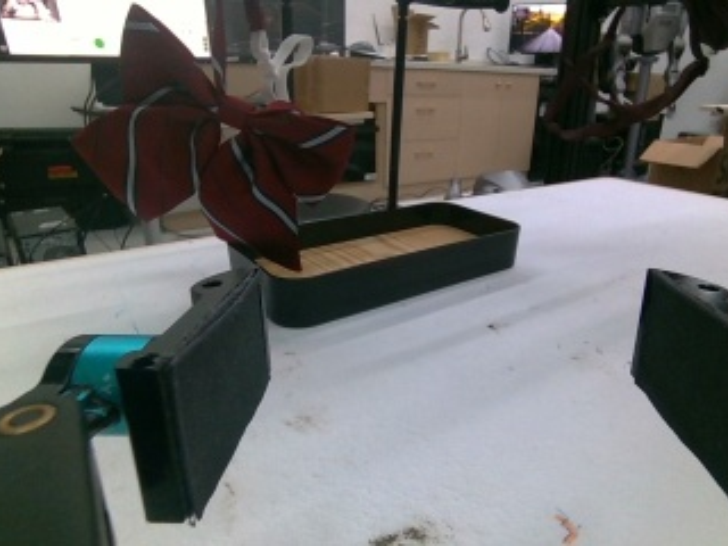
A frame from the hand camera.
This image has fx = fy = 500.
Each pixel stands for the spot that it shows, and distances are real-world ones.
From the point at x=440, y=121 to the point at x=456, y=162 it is 30.5 cm.
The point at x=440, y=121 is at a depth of 300.4 cm.
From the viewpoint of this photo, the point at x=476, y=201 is 56.1 cm away.
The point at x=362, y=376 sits 23.8 cm from the camera.
